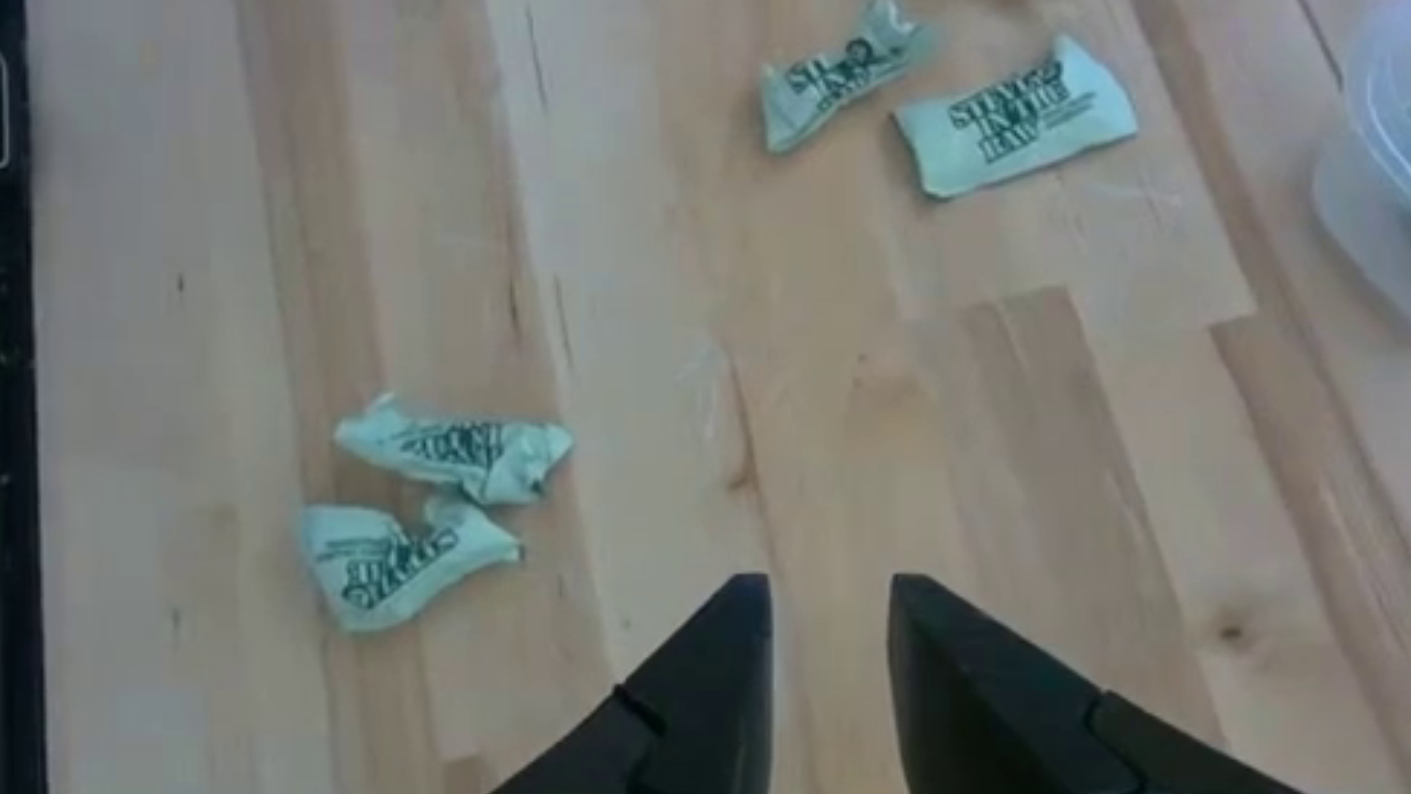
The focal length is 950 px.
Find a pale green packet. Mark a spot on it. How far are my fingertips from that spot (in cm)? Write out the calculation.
Where the fingertips would meet: pixel (850, 625), depth ≈ 10.9 cm
Pale green packet: pixel (1050, 111), depth ≈ 24.7 cm
Ahead = object depth − fingertip depth = 24.7 − 10.9 = 13.8 cm
Right of the fingertips ≈ 6.6 cm
Down from the fingertips ≈ -11.1 cm
Total distance = √(ahead² + right² + down²) = √(13.8² + 6.6² + (-11.1)²) = 18.9 cm
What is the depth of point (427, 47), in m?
0.274
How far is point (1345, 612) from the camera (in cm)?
21.6
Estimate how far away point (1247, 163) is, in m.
0.246
